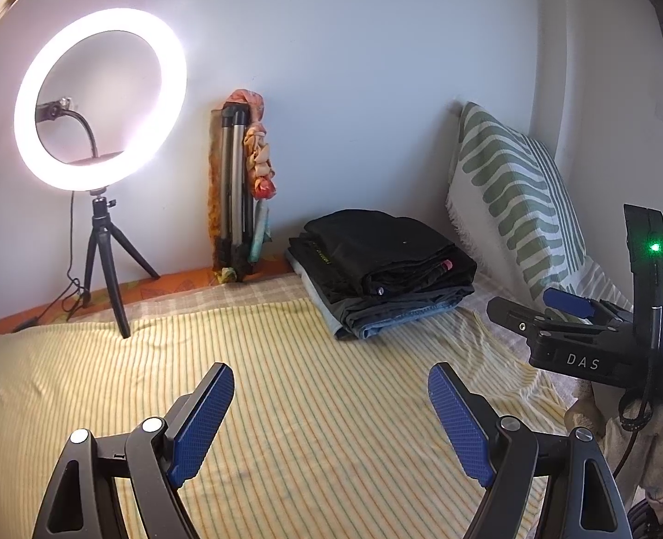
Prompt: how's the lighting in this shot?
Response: it's fairly well lit, though the ring light itself is blown out to white.

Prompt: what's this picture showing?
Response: a bed-like surface with a striped yellow cloth, a pile of folded dark clothes, a lit ring light and a patterned pillow, with gripper jaws in the foreground.

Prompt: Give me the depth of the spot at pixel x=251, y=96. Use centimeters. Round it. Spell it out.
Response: thirty-five centimetres

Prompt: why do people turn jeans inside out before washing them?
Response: it helps keep the colour on the outside from fading.

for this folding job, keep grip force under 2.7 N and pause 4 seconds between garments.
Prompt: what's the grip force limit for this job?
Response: under 2.7 N

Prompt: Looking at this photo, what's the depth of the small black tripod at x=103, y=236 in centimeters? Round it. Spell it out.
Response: thirty centimetres

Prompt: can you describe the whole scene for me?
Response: a striped yellow cloth covers most of a bed-like surface against a pale wall, with a glowing ring light at the left and a stack of folded dark clothes near the middle. a green and white pillow leans in the corner on the right. two gripper fingers with blue pads reach in from the bottom, and another black gripper marked das is at the right edge.

